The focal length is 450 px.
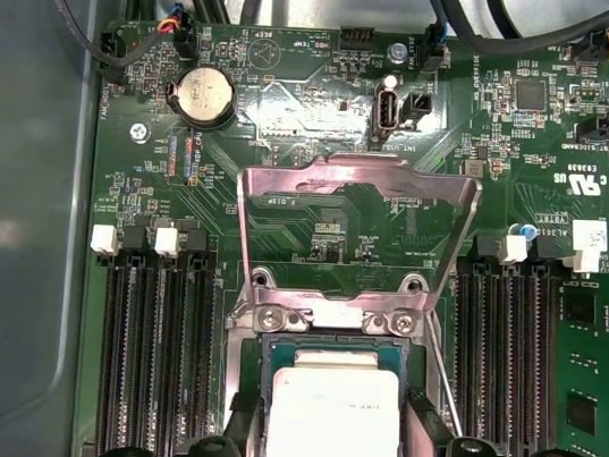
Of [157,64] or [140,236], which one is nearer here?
[140,236]

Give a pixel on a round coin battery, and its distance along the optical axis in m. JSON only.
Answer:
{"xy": [203, 96], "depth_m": 0.160}

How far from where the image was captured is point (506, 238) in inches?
5.78

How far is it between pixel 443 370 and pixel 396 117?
8.9 centimetres

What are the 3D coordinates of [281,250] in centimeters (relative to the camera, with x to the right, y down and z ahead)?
(-0.8, 0.8, 16.3)

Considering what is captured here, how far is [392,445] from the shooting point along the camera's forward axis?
15.2cm

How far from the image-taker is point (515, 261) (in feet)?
0.488

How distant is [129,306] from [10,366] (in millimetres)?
40

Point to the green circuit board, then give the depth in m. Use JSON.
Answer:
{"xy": [320, 84], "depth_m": 0.168}

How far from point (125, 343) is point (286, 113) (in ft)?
0.328

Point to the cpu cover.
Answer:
(354, 175)

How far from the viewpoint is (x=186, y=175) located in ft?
0.539

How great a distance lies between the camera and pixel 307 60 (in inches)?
6.66

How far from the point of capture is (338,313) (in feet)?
0.510

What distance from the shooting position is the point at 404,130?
168mm

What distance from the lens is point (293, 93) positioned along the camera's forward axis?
0.168 meters

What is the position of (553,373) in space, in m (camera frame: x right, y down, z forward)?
(0.087, 0.051, 0.156)

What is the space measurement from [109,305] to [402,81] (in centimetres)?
13.4

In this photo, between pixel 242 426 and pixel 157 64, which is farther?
pixel 157 64
